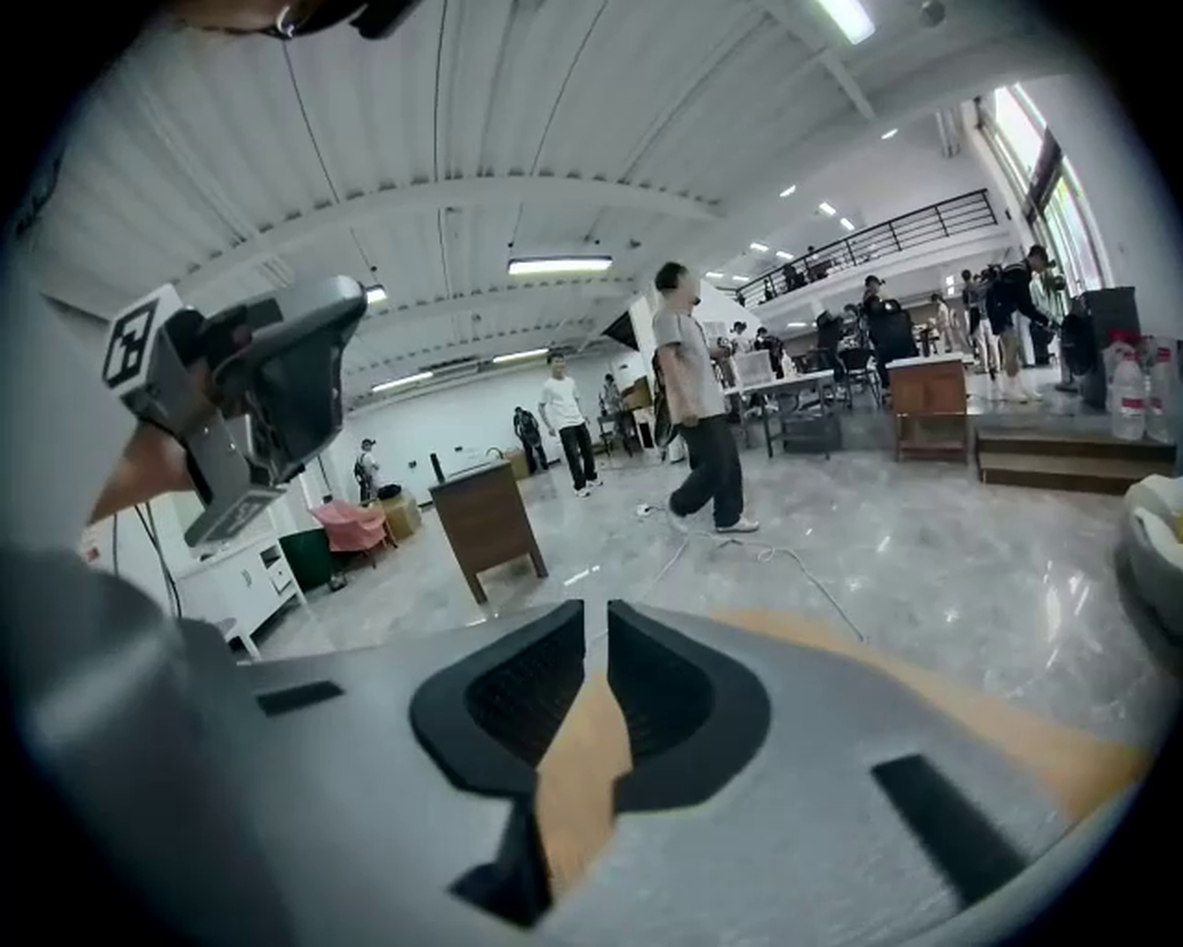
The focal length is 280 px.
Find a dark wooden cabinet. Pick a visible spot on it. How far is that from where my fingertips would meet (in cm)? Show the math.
Where the fingertips would meet: at (578, 594), depth ≈ 10.7 cm
Dark wooden cabinet: at (485, 522), depth ≈ 147.9 cm
Forward = object depth − fingertip depth = 147.9 − 10.7 = 137.2 cm
Right of the fingertips ≈ -61.6 cm
Down from the fingertips ≈ 27.7 cm
Straight-line distance = √(forward² + right² + down²) = √(137.2² + (-61.6)² + 27.7²) = 152.9 cm
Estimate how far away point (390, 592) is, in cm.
184.0
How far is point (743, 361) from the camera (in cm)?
328.6
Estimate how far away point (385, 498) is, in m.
3.71
